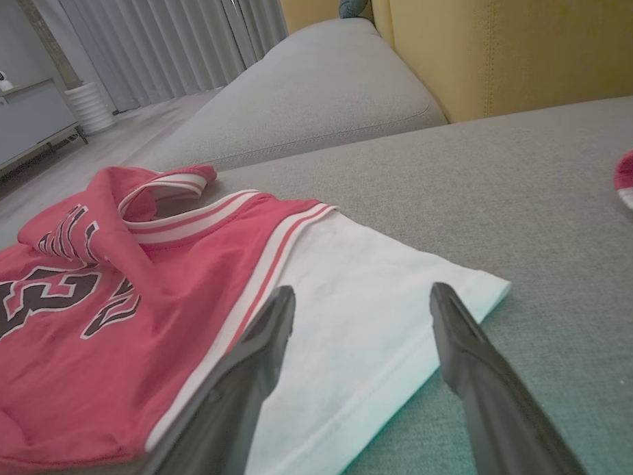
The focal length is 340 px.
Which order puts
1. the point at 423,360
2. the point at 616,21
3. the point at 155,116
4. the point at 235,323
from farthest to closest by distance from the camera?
the point at 155,116
the point at 616,21
the point at 235,323
the point at 423,360

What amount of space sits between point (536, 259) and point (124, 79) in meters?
4.332

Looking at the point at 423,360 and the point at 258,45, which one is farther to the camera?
the point at 258,45

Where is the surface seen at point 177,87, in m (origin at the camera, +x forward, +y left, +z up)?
(3.686, 1.377, 1.498)

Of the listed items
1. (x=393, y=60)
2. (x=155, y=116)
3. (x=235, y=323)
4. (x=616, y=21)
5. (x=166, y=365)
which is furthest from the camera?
(x=155, y=116)

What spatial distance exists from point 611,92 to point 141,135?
2.851 m

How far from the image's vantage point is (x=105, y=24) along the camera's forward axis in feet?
11.115

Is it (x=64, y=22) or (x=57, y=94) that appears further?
(x=64, y=22)

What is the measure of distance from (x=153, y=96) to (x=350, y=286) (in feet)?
13.768

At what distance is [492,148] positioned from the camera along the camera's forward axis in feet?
0.857

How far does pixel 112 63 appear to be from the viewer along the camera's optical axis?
3581 mm

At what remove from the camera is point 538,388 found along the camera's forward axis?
0.109 meters

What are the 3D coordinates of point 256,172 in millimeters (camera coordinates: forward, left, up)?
(356, 59, 64)

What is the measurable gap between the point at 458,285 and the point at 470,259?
2.4cm

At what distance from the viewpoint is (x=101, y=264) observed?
25.8cm

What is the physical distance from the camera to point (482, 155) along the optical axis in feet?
0.842

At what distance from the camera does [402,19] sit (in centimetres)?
101.9

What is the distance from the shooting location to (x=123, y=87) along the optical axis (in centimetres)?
371.7

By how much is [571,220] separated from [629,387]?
0.097 m

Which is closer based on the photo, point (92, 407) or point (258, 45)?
point (92, 407)

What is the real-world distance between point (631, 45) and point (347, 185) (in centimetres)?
43.3

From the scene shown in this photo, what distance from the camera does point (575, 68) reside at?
40.3cm

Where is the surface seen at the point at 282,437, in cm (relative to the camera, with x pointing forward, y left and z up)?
(12.2, 1.3, -7.5)
